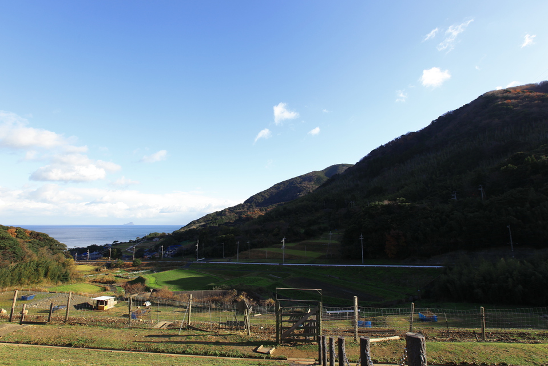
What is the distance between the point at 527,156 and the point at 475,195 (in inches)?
407

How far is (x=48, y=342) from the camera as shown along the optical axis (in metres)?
11.6

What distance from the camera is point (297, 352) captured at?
11243 mm

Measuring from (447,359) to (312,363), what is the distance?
15.9 ft

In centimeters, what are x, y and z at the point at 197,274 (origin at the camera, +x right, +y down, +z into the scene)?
(-1286, 1544, 4529)

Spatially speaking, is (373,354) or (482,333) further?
(482,333)

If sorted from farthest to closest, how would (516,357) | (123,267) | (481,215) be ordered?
(123,267), (481,215), (516,357)

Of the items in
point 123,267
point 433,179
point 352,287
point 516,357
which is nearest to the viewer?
point 516,357

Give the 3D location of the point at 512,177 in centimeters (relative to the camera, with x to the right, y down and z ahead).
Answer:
(4317, -85, 5033)

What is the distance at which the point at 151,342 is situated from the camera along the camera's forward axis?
1173 cm

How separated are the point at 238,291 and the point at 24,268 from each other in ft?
78.6

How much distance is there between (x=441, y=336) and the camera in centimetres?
1267

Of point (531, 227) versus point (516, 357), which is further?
point (531, 227)

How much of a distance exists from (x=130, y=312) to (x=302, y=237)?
6018cm

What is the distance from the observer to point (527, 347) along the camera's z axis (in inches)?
421

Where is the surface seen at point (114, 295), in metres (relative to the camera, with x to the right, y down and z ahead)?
(-17.25, 12.23, 28.95)

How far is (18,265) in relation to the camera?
29547mm

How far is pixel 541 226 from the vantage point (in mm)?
34839

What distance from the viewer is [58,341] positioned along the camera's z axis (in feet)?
38.3

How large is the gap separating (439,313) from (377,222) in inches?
1090

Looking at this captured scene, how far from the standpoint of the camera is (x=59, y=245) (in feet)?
220

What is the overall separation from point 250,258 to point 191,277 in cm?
2022

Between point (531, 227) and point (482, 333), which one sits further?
point (531, 227)
